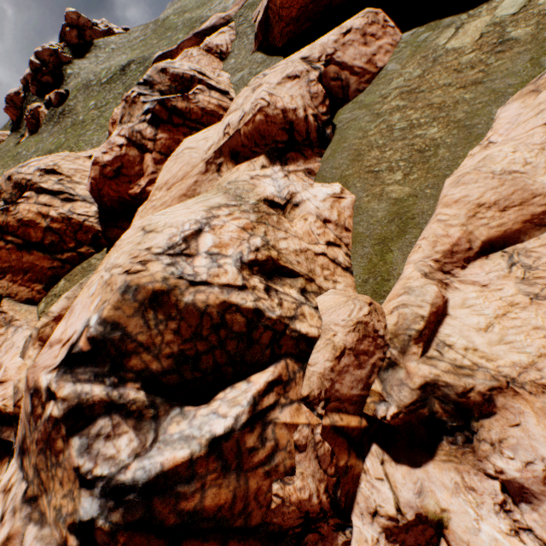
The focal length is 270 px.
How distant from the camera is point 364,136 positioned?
49.6 feet

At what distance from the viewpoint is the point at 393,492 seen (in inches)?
266

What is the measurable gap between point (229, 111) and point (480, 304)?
19.2m

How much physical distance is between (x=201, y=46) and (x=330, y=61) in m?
24.7

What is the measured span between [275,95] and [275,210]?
25.1 feet

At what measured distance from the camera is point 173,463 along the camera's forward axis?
6.04 metres

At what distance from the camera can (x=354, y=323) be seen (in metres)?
7.85

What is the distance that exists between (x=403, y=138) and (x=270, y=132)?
22.9 ft

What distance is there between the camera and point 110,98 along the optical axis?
45.5 metres

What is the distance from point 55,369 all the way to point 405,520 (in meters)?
9.54

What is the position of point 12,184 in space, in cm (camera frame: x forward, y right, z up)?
(2483, -2370, 803)

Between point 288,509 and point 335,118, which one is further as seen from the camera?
point 335,118

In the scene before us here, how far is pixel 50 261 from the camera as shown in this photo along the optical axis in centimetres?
2303

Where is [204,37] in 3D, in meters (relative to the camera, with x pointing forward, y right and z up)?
(36.44, -9.17, 31.37)

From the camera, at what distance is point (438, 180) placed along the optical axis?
11828 millimetres

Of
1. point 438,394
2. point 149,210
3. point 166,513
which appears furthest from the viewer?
point 149,210

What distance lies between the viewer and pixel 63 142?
4403 cm

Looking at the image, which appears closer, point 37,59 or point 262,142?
point 262,142

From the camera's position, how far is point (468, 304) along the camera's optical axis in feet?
25.5

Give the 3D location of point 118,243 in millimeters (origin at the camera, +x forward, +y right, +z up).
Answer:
(10227, -5800, 1103)

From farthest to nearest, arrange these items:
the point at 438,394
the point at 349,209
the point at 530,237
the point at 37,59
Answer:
the point at 37,59 > the point at 349,209 > the point at 530,237 > the point at 438,394

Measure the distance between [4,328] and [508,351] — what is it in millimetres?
29918
